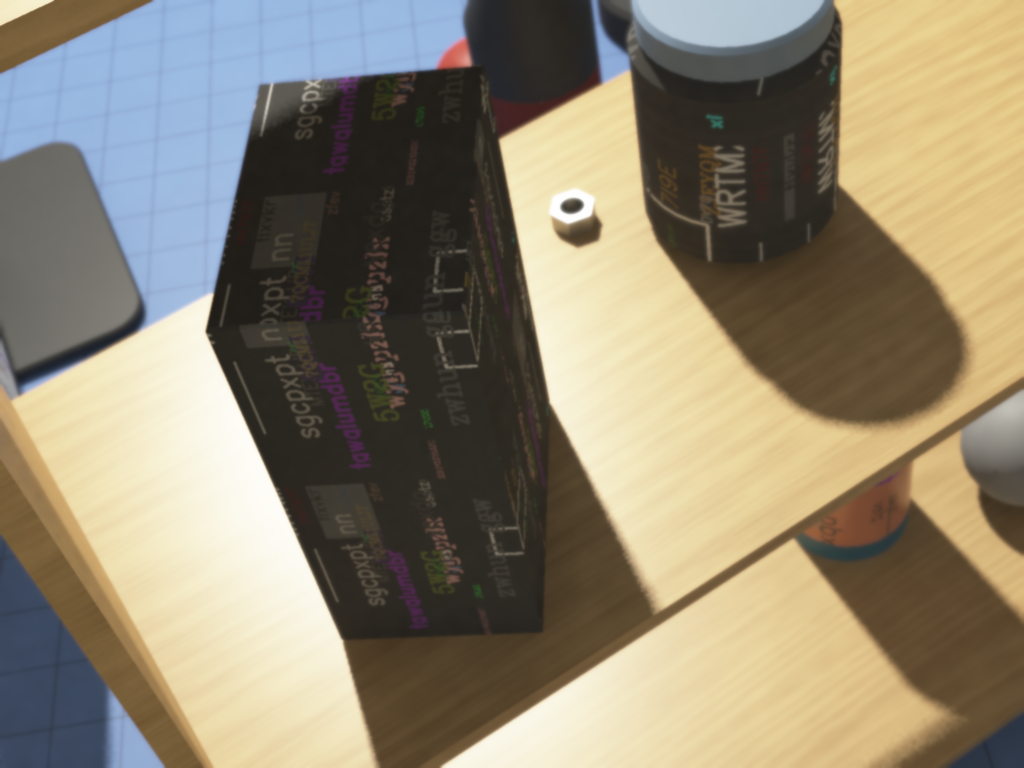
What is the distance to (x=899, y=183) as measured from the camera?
607 mm

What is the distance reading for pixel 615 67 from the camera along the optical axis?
1141 millimetres

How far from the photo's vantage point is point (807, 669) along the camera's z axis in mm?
801

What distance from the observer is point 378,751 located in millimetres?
482

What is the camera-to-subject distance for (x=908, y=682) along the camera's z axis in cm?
78.8

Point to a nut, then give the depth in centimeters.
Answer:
[569,206], 61.9 centimeters

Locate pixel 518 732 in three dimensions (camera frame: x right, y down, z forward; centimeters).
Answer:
(0.3, 18.0, 80.1)

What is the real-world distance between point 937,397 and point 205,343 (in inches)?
10.88

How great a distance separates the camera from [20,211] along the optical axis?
1.12 meters

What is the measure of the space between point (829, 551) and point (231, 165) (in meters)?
0.54

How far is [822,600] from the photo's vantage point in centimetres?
82.5

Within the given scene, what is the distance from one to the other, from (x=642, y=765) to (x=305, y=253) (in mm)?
455

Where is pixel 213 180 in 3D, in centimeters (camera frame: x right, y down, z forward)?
(-21.7, -14.8, 112.4)

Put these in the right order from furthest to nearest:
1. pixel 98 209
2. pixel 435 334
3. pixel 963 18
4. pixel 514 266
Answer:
pixel 98 209 > pixel 963 18 > pixel 514 266 > pixel 435 334

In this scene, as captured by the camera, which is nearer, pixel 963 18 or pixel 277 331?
pixel 277 331

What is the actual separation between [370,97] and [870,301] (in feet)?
0.73

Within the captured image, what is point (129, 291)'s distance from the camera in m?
1.05

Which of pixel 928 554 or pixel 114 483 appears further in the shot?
pixel 928 554
